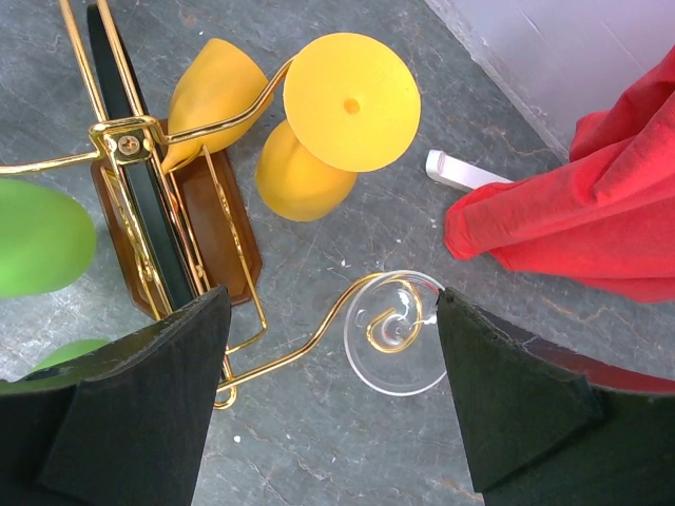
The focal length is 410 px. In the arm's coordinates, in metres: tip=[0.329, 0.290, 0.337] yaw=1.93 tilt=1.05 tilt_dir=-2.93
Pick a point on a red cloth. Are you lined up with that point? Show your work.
Red cloth: pixel (619, 194)
Spot straight below the gripper: (261, 309)
Offset right in the picture ≈ 0.209 m
Offset up in the picture ≈ 0.072 m
Picture right, in the arm's axes = (cos(yaw), sin(yaw)) = (cos(1.93), sin(1.93)) = (-0.352, 0.936)
Picture up, in the arm's axes = (-sin(yaw), cos(yaw)) = (-0.936, -0.352)
Move = offset right × picture right + offset up × picture up = 0.209 × (-0.352, 0.936) + 0.072 × (-0.936, -0.352) = (-0.141, 0.170) m
Target = tip + move = (0.329, 0.290) + (-0.141, 0.170) = (0.188, 0.460) m
Length of the move = √((-0.141)² + 0.170²) = 0.221 m
Lined up (within 0.02 m)? 0.221 ≥ 0.02, so no
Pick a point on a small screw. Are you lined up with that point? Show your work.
Small screw: pixel (130, 147)
Spot straight below the gripper: (261, 309)
Offset right in the picture ≈ -0.077 m
Offset up in the picture ≈ 0.061 m
Picture right, in the arm's axes = (cos(yaw), sin(yaw)) = (cos(1.93), sin(1.93)) = (-0.352, 0.936)
Picture up, in the arm's axes = (-sin(yaw), cos(yaw)) = (-0.936, -0.352)
Move = offset right × picture right + offset up × picture up = -0.077 × (-0.352, 0.936) + 0.061 × (-0.936, -0.352) = (-0.030, -0.094) m
Target = tip + move = (0.329, 0.290) + (-0.030, -0.094) = (0.299, 0.196) m
Length of the move = √((-0.030)² + (-0.094)²) = 0.099 m
Lined up (within 0.02 m)? 0.099 ≥ 0.02, so no
